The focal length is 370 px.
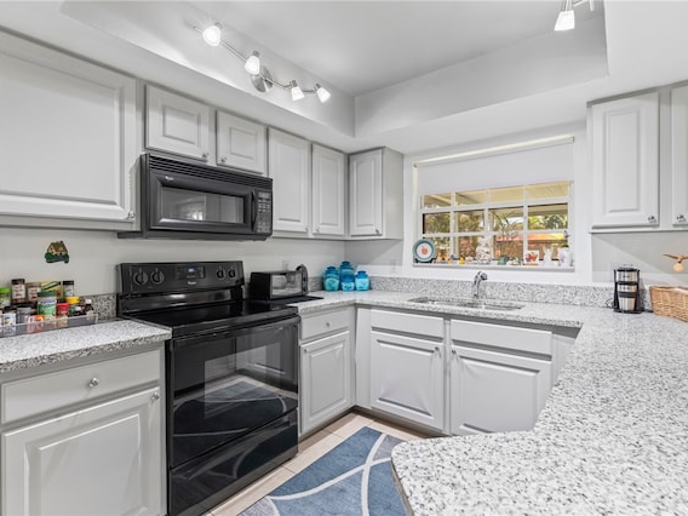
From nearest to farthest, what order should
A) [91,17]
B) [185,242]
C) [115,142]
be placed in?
[91,17] < [115,142] < [185,242]

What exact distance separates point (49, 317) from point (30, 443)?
1.92ft

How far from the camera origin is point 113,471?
4.96 feet

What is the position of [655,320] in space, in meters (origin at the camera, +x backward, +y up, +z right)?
(-1.83, -0.32, 1.60)

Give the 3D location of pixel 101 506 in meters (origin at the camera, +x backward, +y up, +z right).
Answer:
(-1.48, -0.97, -0.94)

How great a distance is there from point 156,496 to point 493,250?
2.61 m

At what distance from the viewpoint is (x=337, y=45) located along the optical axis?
219 centimetres

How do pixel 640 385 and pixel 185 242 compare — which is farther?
pixel 185 242

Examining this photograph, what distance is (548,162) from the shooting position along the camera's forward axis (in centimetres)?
259

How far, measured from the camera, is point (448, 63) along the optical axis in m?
2.36

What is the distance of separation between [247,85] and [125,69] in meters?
0.58

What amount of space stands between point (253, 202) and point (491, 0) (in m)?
1.68

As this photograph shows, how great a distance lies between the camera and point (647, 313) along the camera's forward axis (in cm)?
203

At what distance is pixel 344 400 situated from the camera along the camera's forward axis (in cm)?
269

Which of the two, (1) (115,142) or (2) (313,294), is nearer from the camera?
(1) (115,142)

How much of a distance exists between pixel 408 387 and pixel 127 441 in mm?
1638

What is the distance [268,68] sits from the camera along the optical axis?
7.32 ft

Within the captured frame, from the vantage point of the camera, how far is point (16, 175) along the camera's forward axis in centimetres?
156

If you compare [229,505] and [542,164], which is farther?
[542,164]

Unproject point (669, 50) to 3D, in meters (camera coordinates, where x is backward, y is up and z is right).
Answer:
(-1.55, 0.91, 1.42)

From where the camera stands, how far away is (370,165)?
10.4 ft

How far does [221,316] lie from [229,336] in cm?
13

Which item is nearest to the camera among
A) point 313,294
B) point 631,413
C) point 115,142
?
point 631,413
